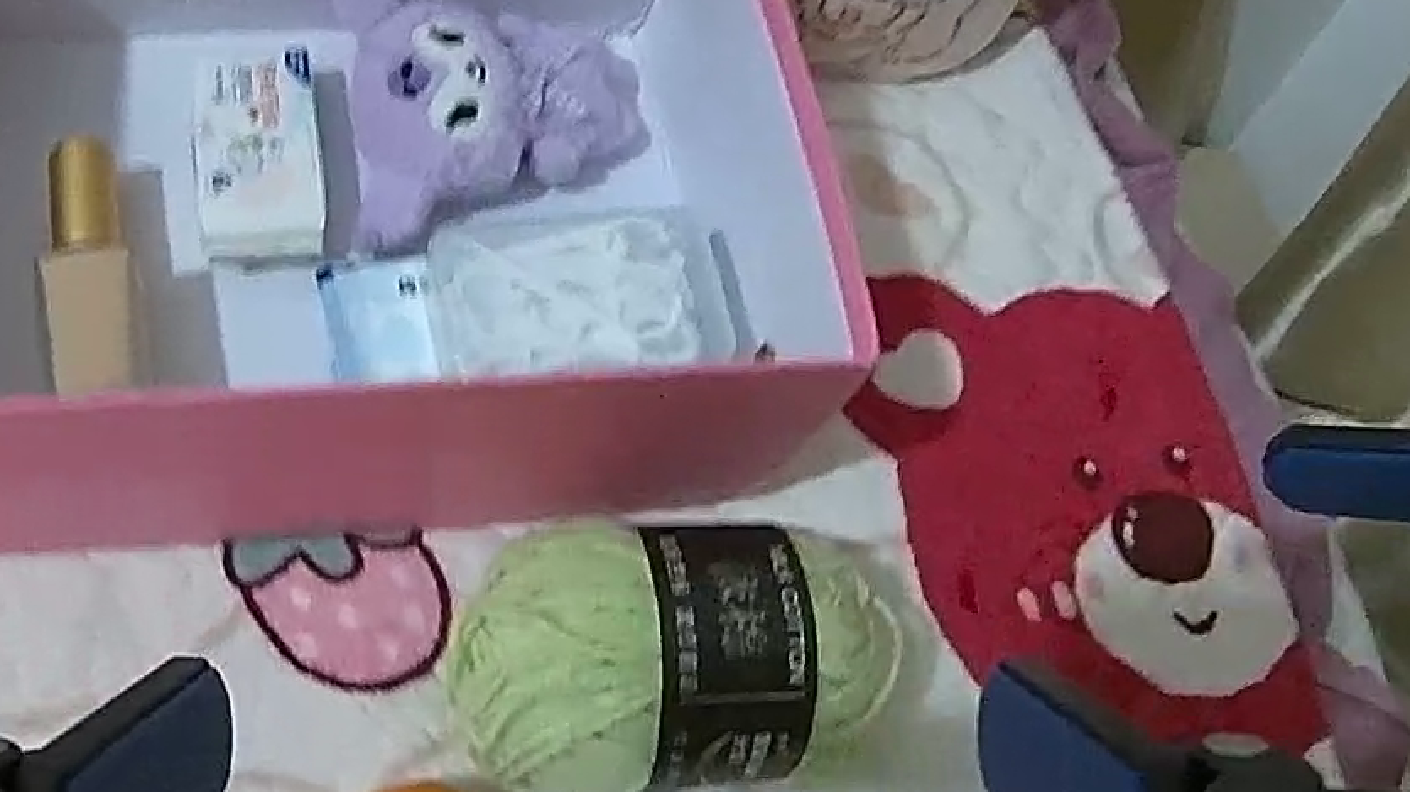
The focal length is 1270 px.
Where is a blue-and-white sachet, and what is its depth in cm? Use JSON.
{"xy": [379, 320], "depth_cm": 40.3}
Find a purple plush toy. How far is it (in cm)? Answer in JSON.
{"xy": [471, 100], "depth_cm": 41.9}
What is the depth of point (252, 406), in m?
0.286
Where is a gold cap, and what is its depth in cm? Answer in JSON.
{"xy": [81, 191], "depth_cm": 38.0}
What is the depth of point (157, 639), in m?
0.351
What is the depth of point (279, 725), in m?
0.346
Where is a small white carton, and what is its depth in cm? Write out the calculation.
Position in the image: (260, 159)
Edges: (192, 165), (325, 155)
Size in the image = sqrt((325 - 192)**2 + (165 - 155)**2) = 133 px
True size ~ 4.5 cm
Distance = focal length * true size / size in the image = 1270 * 4.5 / 133 = 43.0 cm
